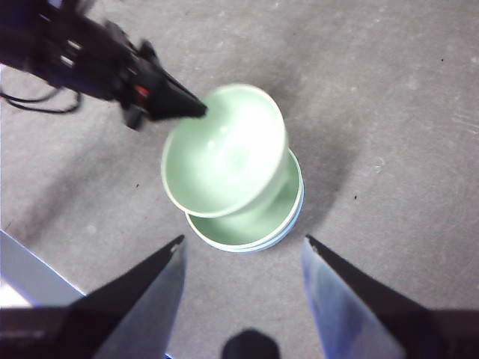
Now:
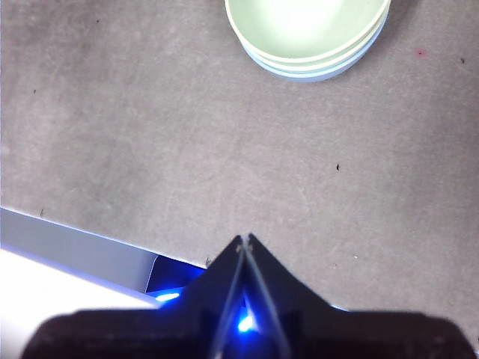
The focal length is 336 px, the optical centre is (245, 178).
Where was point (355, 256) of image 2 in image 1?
out of view
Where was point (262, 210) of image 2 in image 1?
out of view
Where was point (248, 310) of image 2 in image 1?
moved
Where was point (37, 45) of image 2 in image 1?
[152, 148]
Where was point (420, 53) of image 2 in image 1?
out of view
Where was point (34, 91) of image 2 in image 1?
[137, 185]
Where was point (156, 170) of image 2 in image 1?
[225, 293]
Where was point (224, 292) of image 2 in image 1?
on the gripper
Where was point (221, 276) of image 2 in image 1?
on the gripper
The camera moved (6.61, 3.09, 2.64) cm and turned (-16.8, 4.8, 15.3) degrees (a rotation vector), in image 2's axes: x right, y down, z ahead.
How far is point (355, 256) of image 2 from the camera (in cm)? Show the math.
Match in image 1: out of view, so can't triangulate
Depth by eye ≈ 31.9 cm
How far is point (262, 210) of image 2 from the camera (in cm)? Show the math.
Match in image 1: out of view, so can't triangulate
Depth by eye ≈ 34.7 cm
